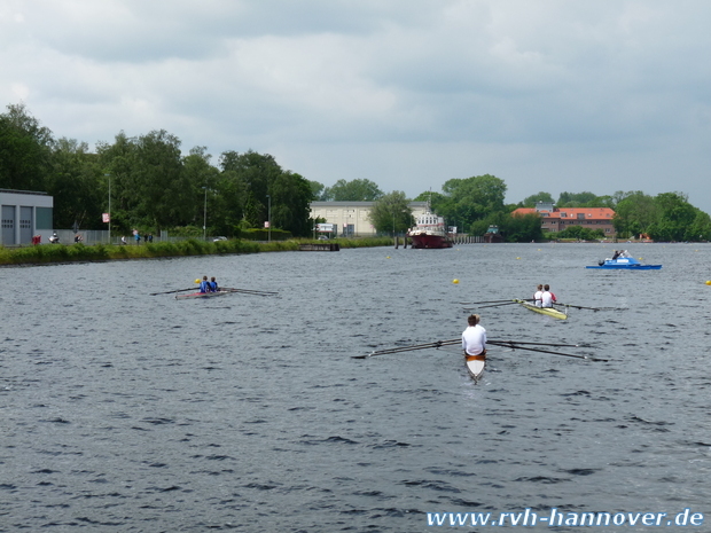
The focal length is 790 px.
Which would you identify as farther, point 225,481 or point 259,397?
point 259,397

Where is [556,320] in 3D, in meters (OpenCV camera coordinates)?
(10.85, 2.91, 42.50)

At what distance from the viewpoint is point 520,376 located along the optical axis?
2573 centimetres

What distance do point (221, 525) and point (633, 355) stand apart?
70.6ft

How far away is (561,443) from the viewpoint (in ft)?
59.0

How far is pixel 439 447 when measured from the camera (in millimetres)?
17562

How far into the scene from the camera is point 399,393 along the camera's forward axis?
23094 mm

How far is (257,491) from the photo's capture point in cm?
1478

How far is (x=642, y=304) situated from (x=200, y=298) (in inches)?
1163

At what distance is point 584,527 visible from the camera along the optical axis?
13227mm

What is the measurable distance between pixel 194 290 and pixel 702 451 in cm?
4644

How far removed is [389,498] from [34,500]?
639 cm

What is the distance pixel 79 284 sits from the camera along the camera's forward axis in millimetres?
62531

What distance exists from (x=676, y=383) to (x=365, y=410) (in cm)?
1047

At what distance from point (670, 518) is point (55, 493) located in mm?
10989

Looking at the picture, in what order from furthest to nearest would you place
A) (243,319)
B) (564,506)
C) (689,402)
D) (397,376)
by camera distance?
(243,319)
(397,376)
(689,402)
(564,506)

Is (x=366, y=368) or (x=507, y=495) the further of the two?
(x=366, y=368)

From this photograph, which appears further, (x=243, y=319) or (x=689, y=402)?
(x=243, y=319)

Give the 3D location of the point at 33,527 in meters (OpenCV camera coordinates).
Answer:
(-5.29, 4.30, 12.96)

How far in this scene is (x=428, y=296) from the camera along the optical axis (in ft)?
192

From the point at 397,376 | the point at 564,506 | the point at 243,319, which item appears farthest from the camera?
the point at 243,319

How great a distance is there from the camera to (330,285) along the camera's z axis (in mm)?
67375

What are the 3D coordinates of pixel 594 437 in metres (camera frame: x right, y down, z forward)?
(5.59, 3.99, 18.41)
